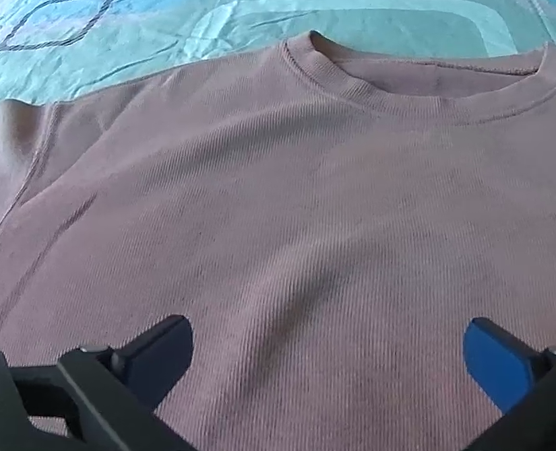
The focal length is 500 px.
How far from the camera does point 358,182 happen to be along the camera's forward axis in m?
0.254

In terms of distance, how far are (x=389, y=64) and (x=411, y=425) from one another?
22.8 cm

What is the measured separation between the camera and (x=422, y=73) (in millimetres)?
306

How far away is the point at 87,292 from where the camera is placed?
231 mm

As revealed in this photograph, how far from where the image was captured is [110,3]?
0.450 meters

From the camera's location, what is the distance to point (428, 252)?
0.225m

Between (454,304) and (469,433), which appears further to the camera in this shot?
(454,304)

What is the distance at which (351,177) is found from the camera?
0.845ft

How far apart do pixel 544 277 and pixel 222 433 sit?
6.21 inches

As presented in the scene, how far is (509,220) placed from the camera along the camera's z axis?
0.230 m

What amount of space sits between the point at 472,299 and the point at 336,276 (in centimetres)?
6.1

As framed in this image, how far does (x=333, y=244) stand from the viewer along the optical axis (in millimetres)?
233

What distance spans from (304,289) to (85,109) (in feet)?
0.693

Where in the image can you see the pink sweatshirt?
(343, 186)

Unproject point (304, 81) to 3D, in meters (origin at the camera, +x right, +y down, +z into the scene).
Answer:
(0.016, -0.091, 0.309)

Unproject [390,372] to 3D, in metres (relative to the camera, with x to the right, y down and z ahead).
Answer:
(0.044, 0.060, 0.193)

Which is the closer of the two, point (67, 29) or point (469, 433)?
point (469, 433)

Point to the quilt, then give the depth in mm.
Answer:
[275, 17], 387 mm

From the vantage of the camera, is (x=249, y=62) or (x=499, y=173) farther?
(x=249, y=62)
